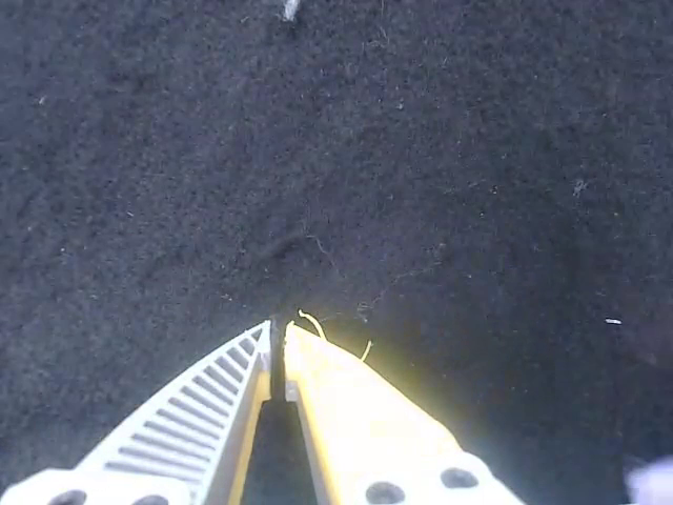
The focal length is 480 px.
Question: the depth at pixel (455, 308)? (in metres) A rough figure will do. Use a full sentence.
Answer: The distance from the camera to pixel (455, 308) is 0.15 m.

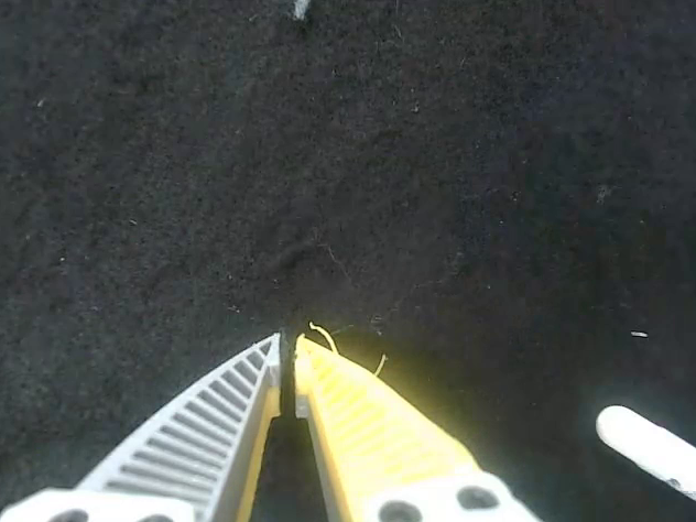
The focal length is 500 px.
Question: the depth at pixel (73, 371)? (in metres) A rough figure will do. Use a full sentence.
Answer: The distance from the camera to pixel (73, 371) is 0.15 m.

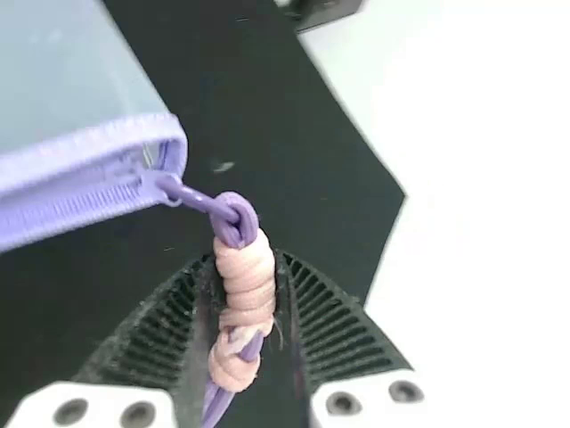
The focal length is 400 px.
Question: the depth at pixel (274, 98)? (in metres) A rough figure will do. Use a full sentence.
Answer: The distance from the camera to pixel (274, 98) is 0.41 m.

